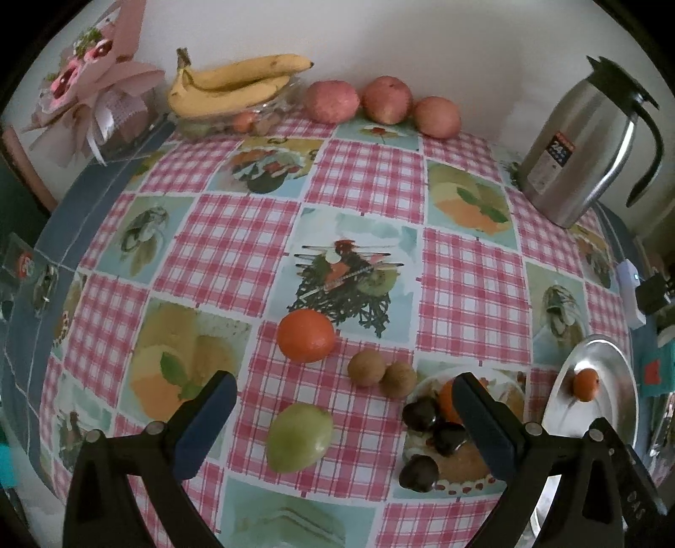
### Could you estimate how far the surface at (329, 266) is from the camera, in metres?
0.218 m

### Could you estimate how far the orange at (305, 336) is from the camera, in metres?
0.161 m

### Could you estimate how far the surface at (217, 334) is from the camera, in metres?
0.190 m

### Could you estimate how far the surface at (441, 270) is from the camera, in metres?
0.222 m

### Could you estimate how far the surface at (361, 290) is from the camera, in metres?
0.211 m

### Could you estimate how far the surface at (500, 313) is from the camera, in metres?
0.208 m

